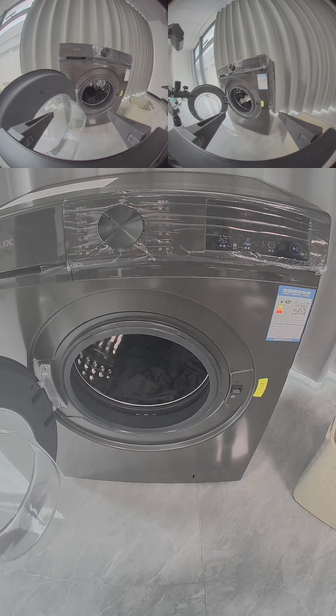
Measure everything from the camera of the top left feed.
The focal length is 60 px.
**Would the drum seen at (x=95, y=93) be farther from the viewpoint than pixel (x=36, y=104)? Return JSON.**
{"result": true}

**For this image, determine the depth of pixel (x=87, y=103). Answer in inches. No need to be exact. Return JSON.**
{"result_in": 23}

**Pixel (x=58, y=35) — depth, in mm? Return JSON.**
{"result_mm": 533}

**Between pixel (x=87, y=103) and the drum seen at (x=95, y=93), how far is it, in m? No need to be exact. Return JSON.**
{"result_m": 0.17}

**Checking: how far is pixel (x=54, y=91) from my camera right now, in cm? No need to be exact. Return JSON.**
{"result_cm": 16}

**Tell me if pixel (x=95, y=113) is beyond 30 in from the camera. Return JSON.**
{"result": false}

